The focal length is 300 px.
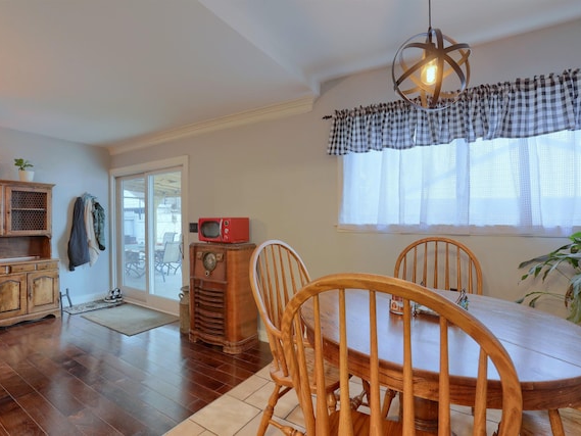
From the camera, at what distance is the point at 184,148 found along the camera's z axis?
371 cm

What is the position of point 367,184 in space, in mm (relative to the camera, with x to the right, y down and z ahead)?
(634, -281, 2519)

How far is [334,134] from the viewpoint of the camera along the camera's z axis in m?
2.57

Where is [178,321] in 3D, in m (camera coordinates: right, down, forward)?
(-1.35, 1.23, 3.54)

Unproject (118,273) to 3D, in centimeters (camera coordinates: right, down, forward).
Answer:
(-265, 85, 453)

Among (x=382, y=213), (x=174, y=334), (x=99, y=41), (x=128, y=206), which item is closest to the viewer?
(x=99, y=41)

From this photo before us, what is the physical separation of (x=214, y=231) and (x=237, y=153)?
0.91m

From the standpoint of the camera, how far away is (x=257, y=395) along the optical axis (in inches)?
80.4

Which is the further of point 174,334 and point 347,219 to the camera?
point 174,334

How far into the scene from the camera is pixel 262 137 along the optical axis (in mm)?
3087

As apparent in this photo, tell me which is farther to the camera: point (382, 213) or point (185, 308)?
point (185, 308)

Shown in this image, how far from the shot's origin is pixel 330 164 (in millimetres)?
2690

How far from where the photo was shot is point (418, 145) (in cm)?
224

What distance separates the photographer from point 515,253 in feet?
6.67

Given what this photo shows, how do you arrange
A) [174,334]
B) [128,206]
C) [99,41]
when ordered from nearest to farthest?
[99,41], [174,334], [128,206]

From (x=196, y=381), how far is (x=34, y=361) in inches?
57.5

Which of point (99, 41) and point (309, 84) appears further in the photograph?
point (309, 84)

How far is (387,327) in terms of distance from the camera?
1.17 meters

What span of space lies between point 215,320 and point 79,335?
1521 millimetres

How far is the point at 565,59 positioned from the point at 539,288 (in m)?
1.44

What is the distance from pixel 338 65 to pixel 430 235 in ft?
4.97

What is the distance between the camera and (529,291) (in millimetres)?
2011

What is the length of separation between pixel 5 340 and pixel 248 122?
328 centimetres
